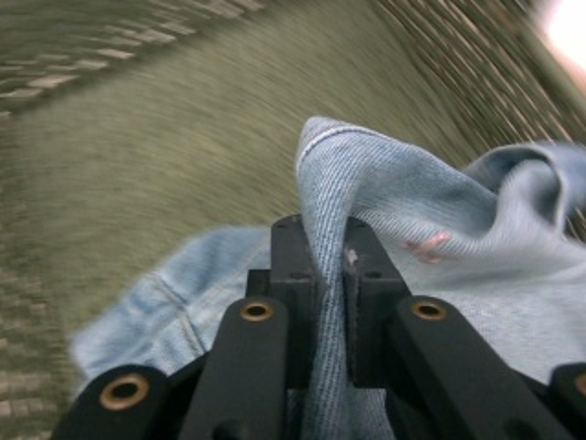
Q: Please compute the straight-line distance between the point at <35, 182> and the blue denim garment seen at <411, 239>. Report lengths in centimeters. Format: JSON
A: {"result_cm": 22.2}
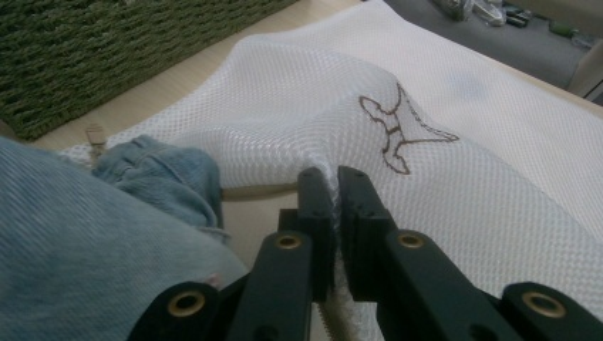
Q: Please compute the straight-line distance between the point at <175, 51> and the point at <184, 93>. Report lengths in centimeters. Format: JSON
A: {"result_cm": 4.8}
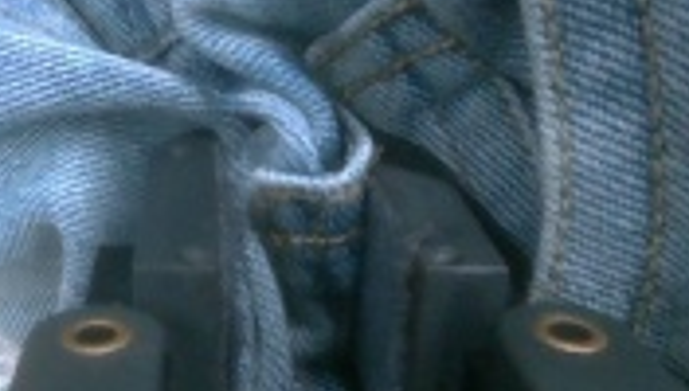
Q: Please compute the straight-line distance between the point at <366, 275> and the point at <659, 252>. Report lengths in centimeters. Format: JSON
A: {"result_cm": 2.6}
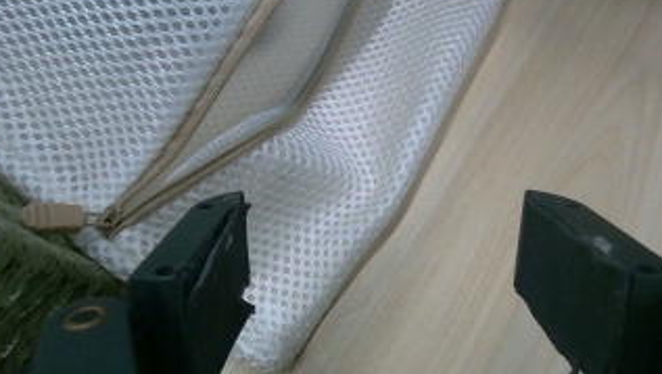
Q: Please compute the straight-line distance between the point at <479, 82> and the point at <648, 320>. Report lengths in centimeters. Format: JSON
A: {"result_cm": 14.4}
